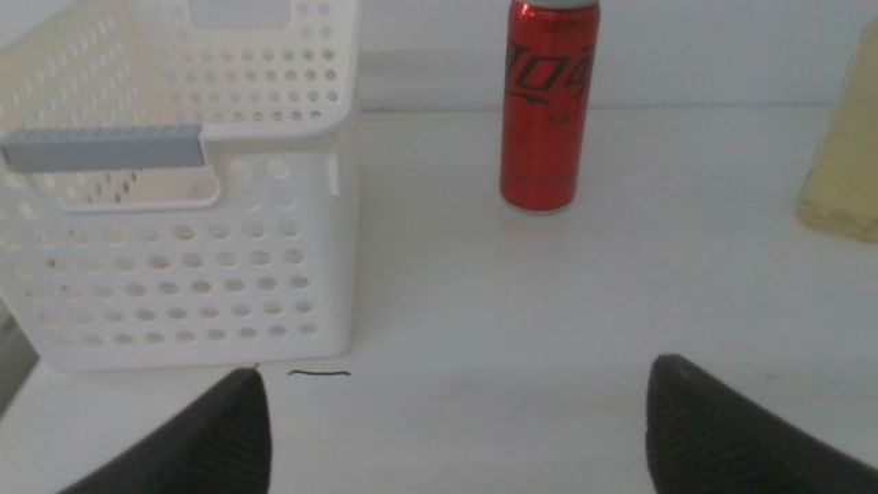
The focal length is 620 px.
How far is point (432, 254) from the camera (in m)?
0.42
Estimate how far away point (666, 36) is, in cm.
57.9
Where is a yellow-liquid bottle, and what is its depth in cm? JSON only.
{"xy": [840, 194], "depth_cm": 41.7}
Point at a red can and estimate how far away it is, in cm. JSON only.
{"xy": [553, 25], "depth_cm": 35.6}
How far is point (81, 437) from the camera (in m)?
0.30
